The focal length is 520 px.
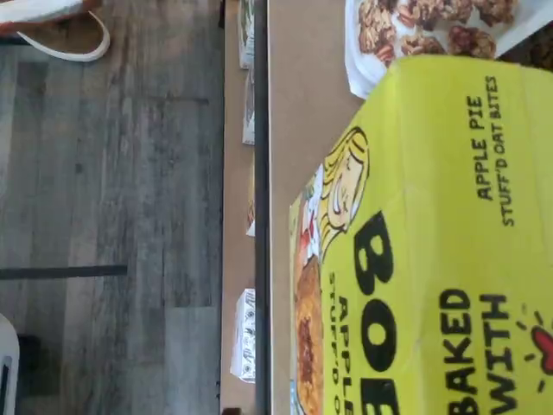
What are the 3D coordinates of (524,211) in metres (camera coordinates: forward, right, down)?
(0.129, 0.059, -0.001)

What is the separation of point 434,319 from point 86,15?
110.0 cm

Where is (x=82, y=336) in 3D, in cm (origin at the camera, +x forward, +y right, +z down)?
(93.1, -35.7, 21.2)

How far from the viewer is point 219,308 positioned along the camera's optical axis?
3.222 feet

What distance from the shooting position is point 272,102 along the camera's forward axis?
0.299 metres

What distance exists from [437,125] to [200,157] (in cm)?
94.9

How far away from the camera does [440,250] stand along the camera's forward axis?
0.402 ft

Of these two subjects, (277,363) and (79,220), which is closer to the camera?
(277,363)

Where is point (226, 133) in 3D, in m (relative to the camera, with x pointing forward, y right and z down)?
(0.995, -0.109, -0.159)

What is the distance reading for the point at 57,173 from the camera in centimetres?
100.0

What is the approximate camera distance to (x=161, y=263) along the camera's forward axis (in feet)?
3.236

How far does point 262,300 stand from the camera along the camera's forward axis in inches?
11.68

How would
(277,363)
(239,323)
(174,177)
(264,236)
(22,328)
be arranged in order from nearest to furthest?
(277,363)
(264,236)
(239,323)
(22,328)
(174,177)

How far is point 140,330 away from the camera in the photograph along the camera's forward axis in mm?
949

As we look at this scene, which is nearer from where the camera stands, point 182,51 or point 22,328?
point 22,328

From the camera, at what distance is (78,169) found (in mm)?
1008

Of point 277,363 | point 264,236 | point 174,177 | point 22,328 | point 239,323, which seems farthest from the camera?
point 174,177

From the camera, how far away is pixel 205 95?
109.1 cm

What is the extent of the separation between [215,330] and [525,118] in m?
0.887

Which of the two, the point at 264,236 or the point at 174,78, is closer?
the point at 264,236

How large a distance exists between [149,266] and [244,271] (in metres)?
0.189

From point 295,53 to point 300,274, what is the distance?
140mm

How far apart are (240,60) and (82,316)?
1.842 ft
